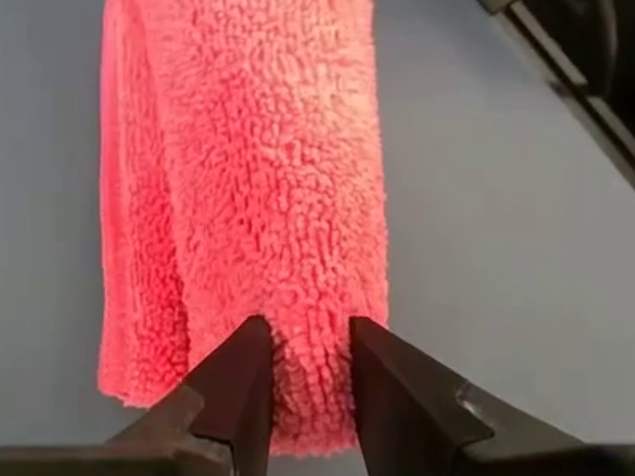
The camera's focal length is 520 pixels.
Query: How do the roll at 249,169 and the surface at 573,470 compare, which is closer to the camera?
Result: That's the surface at 573,470.
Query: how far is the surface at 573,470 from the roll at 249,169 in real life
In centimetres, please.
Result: Somewhere around 7.9 centimetres.
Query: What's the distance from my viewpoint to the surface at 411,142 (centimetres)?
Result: Looks like 18.1 centimetres.
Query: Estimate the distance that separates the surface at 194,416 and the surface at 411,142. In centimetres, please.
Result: approx 13.8 centimetres
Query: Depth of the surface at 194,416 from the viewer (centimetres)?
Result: 6.3 centimetres, roughly.
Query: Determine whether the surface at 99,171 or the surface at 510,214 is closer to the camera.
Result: That's the surface at 99,171.
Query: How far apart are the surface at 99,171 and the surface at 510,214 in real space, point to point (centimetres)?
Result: Close to 13.7 centimetres.
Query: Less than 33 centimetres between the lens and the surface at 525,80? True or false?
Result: True.
